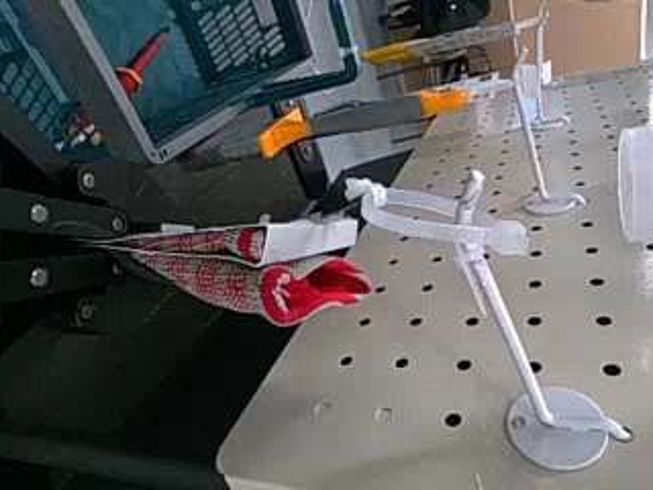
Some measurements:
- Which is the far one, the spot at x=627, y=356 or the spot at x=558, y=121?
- the spot at x=558, y=121
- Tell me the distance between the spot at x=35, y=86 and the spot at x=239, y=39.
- 26.3 centimeters
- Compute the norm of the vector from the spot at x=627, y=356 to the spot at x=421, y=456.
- 9.2 centimeters
